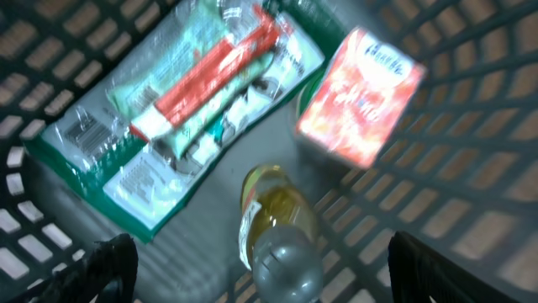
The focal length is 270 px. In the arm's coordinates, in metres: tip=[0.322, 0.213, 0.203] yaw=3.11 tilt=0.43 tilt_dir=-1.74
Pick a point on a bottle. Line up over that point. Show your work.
Bottle: at (279, 255)
Where the gripper would land: (261, 215)
Error right in the image ≈ 0.007 m
Error up in the image ≈ -0.012 m
Image right, in the arm's axes = (cos(yaw), sin(yaw)) = (cos(3.11), sin(3.11)) = (-1.000, 0.032)
Image up, in the arm's axes = (-sin(yaw), cos(yaw)) = (-0.032, -1.000)
Move = error right × image right + error up × image up = 0.007 × (-1.000, 0.032) + (-0.012) × (-0.032, -1.000) = (-0.007, 0.012) m
Target = tip + move = (0.322, 0.213) + (-0.007, 0.012) = (0.315, 0.225) m
Distance to move = √((-0.007)² + 0.012²) = 0.014 m
Lined up before the move (within 0.02 m)? 0.014 < 0.02, so yes
